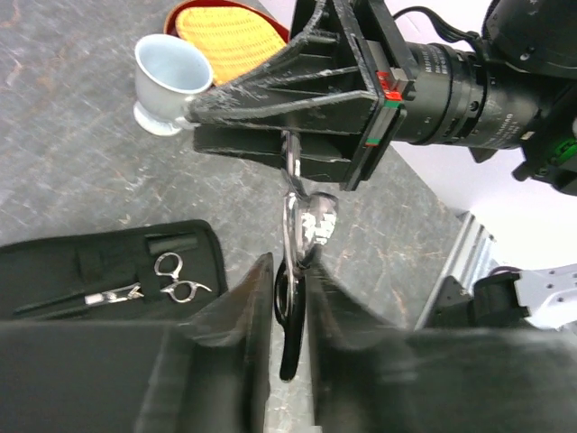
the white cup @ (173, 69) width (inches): 3.3
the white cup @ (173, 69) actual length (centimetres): 11.9
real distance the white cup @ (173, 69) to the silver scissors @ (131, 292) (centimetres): 26.6
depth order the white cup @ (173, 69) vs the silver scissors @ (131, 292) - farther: white cup
